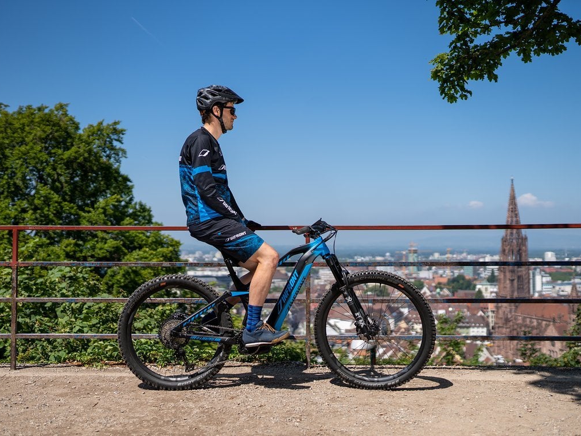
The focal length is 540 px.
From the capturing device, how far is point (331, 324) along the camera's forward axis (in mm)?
4347

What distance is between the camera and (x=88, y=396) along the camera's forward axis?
13.4 ft

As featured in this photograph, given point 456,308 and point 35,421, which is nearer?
point 35,421

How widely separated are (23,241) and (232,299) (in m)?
17.7

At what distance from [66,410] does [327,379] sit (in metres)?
2.00

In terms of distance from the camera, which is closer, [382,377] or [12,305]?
[382,377]

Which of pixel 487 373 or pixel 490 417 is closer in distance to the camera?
pixel 490 417

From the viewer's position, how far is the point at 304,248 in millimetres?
4344

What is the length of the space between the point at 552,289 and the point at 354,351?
30139mm

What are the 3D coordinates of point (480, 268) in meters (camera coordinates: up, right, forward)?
(-0.49, 1.84, 5.25)

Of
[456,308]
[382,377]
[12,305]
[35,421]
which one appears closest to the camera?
[35,421]

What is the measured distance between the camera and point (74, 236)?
3064 centimetres

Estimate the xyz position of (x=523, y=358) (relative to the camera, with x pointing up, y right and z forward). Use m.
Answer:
(-2.69, 4.46, 10.39)

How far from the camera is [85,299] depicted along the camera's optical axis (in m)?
5.00

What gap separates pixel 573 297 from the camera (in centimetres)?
479

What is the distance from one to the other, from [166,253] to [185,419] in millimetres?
27468

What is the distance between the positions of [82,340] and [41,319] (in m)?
0.65

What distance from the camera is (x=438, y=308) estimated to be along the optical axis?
5.11m

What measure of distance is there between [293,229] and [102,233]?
2775cm

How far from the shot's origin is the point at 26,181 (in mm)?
31744

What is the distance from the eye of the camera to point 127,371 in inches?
189

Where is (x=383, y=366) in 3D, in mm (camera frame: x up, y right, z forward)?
(-1264, 794, 4616)

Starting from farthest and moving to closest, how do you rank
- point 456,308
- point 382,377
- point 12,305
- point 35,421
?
point 456,308, point 12,305, point 382,377, point 35,421
